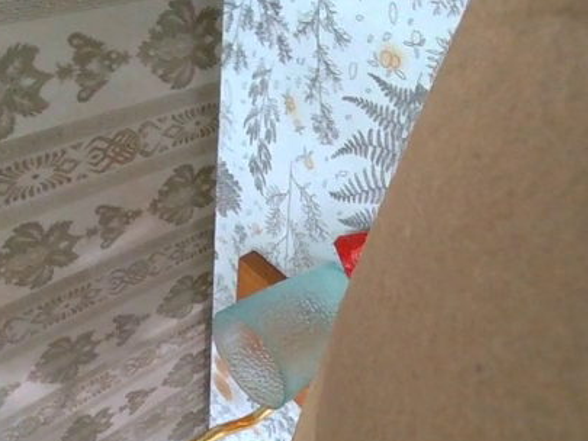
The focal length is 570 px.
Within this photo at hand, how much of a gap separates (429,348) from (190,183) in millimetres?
469

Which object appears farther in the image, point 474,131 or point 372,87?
point 372,87

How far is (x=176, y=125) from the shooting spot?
1.529ft

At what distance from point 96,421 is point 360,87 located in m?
0.496

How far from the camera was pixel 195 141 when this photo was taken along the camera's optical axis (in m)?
0.491

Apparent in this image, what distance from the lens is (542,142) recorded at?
58mm

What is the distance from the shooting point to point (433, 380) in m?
0.060

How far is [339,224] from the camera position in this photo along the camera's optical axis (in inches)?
16.03

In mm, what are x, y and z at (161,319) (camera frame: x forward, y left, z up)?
(607, 141, -107)

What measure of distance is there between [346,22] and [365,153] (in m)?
0.078

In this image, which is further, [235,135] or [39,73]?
[235,135]

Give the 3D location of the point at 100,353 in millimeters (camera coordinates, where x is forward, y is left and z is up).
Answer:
(569, 195, -134)

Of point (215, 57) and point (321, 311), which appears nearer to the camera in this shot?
point (321, 311)

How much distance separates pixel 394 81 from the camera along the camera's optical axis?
1.060 ft

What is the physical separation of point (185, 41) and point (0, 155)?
0.151 meters

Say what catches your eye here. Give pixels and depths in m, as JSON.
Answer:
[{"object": "cardboard", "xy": [571, 282], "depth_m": 0.050}, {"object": "teal cup", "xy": [282, 331], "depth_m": 0.356}]

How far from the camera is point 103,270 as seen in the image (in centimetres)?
50.4

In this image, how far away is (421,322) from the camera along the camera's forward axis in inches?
2.55
